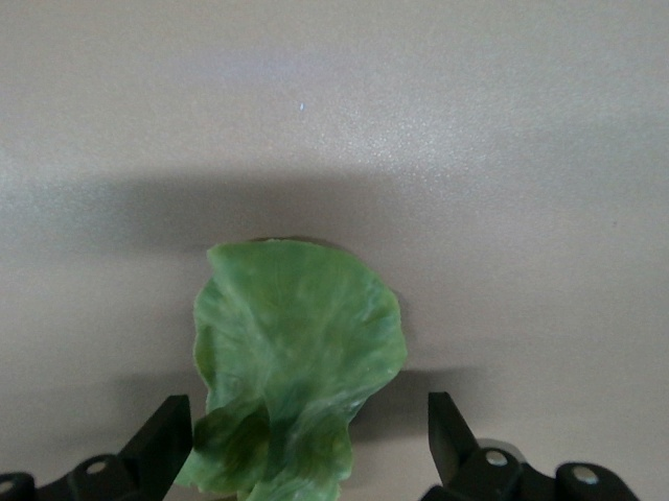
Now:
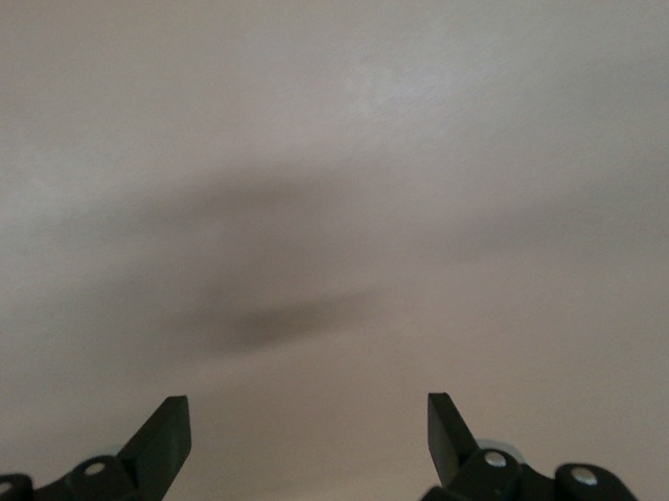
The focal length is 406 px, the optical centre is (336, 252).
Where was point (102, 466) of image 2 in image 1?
on the gripper
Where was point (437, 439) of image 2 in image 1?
on the gripper
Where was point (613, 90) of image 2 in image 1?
[437, 257]
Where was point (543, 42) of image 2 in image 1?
[306, 153]
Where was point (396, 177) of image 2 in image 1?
[27, 355]
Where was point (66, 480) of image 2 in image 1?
on the gripper
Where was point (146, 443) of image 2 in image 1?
on the gripper
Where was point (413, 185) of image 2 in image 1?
[59, 372]
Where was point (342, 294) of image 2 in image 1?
out of view
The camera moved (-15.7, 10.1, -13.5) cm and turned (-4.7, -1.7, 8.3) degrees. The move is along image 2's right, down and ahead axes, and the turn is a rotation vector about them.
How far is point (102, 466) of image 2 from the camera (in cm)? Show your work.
Same point in image 1: it moves with the camera, so can't triangulate
Depth by eye ≈ 10.3 cm
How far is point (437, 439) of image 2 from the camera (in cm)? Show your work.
Same point in image 1: it moves with the camera, so can't triangulate
Depth by eye ≈ 13.4 cm
